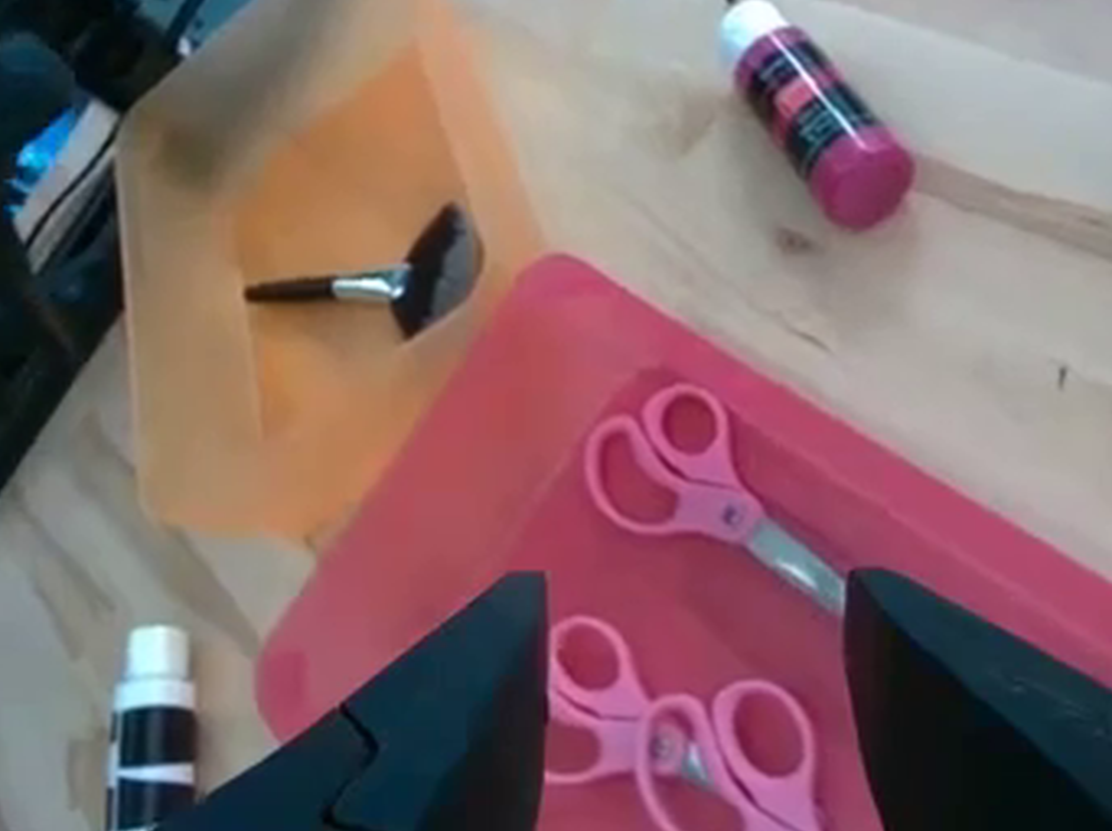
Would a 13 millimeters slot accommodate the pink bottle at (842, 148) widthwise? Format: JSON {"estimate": false}
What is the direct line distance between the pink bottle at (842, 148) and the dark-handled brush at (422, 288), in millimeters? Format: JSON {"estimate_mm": 202}
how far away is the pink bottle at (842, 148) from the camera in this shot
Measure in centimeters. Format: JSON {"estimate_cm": 34.7}
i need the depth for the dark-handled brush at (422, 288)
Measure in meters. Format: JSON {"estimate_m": 0.468}
